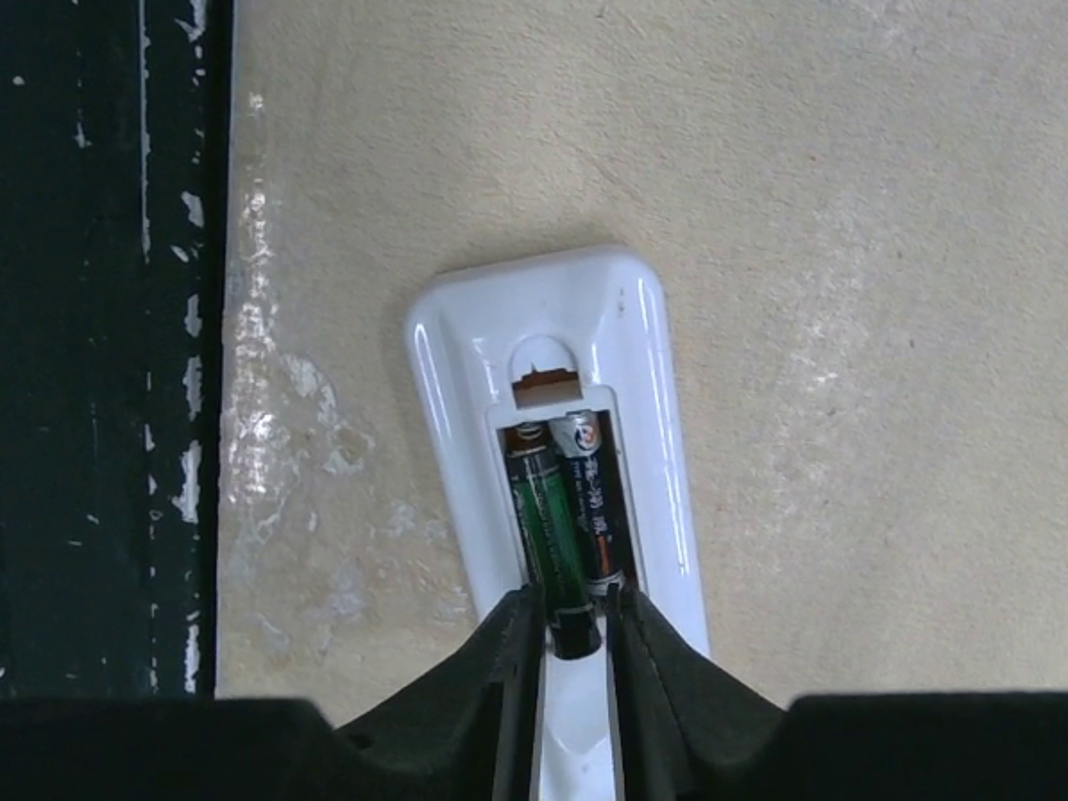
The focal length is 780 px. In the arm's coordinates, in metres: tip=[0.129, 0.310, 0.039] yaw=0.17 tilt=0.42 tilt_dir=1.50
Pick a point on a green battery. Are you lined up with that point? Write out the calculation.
Green battery: at (539, 508)
Going straight down, the gripper lands at: (573, 555)
Error right in the picture ≈ -0.006 m
Error up in the picture ≈ 0.010 m
Picture right, in the arm's axes = (cos(yaw), sin(yaw)) = (cos(0.17), sin(0.17)) = (0.986, 0.169)
Picture up, in the arm's axes = (-sin(yaw), cos(yaw)) = (-0.169, 0.986)
Move = error right · picture right + error up · picture up = -0.006 · (0.986, 0.169) + 0.010 · (-0.169, 0.986) = (-0.008, 0.009) m
Target = tip + move = (0.129, 0.310) + (-0.008, 0.009) = (0.121, 0.319) m
Distance to move = √((-0.008)² + 0.009²) = 0.012 m
Lined up (within 0.02 m)? 0.012 < 0.02, so yes
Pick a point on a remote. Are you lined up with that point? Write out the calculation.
Remote: at (639, 378)
Going straight down, the gripper lands at: (573, 555)
Error right in the picture ≈ 0.013 m
Error up in the picture ≈ 0.035 m
Picture right, in the arm's axes = (cos(yaw), sin(yaw)) = (cos(0.17), sin(0.17)) = (0.986, 0.169)
Picture up, in the arm's axes = (-sin(yaw), cos(yaw)) = (-0.169, 0.986)
Move = error right · picture right + error up · picture up = 0.013 · (0.986, 0.169) + 0.035 · (-0.169, 0.986) = (0.007, 0.037) m
Target = tip + move = (0.129, 0.310) + (0.007, 0.037) = (0.136, 0.347) m
Distance to move = √(0.007² + 0.037²) = 0.038 m
Lined up (within 0.02 m)? 0.038 ≥ 0.02, so no
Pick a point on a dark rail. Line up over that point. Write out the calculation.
Dark rail: at (13, 358)
Going straight down, the gripper lands at: (573, 555)
Error right in the picture ≈ -0.107 m
Error up in the picture ≈ 0.038 m
Picture right, in the arm's axes = (cos(yaw), sin(yaw)) = (cos(0.17), sin(0.17)) = (0.986, 0.169)
Picture up, in the arm's axes = (-sin(yaw), cos(yaw)) = (-0.169, 0.986)
Move = error right · picture right + error up · picture up = -0.107 · (0.986, 0.169) + 0.038 · (-0.169, 0.986) = (-0.112, 0.019) m
Target = tip + move = (0.129, 0.310) + (-0.112, 0.019) = (0.017, 0.329) m
Distance to move = √((-0.112)² + 0.019²) = 0.114 m
Lined up to begin with (within 0.02 m)? 0.114 ≥ 0.02, so no
